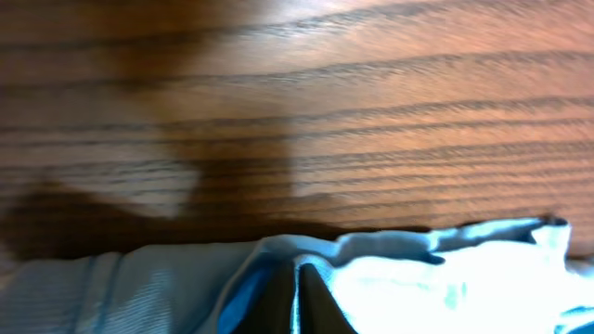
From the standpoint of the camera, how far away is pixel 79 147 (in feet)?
0.254

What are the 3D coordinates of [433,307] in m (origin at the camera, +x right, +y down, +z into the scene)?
(0.057, 0.059, 0.126)

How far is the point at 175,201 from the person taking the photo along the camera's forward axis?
0.306 feet

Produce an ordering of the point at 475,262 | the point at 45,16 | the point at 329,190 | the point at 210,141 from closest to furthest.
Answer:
1. the point at 45,16
2. the point at 210,141
3. the point at 329,190
4. the point at 475,262

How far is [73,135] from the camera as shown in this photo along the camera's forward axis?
0.075 metres

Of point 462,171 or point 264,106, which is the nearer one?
point 264,106

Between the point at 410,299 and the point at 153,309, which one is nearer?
the point at 153,309

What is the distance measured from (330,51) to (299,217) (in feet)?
0.190

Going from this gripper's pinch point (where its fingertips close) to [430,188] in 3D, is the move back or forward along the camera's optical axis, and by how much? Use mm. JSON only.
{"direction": "forward", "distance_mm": 21}

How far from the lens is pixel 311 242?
0.359 feet

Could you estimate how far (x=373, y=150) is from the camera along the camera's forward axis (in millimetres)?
100

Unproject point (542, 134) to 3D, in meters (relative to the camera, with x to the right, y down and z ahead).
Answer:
(0.093, -0.013, 0.113)

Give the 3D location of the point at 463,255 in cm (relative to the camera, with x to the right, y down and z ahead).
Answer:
(6.9, 3.7, 12.5)

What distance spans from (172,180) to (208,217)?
0.018m

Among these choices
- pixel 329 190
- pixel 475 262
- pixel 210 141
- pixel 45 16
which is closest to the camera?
pixel 45 16

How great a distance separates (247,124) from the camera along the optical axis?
84 millimetres

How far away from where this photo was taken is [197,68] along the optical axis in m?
0.073

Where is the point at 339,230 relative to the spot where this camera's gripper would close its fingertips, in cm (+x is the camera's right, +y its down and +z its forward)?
(1.7, -0.9, 2.3)

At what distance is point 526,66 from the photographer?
95 mm

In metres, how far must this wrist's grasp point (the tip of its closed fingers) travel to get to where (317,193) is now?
0.028

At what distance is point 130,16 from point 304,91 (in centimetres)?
4.4

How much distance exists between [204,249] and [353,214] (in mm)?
55

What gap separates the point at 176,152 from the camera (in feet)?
0.277

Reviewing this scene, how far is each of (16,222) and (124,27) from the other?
0.066m

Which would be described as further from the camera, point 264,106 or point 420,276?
point 420,276

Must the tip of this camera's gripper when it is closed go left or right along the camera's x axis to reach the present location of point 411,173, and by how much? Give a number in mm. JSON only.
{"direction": "right", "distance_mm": 42}

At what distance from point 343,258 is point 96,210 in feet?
0.274
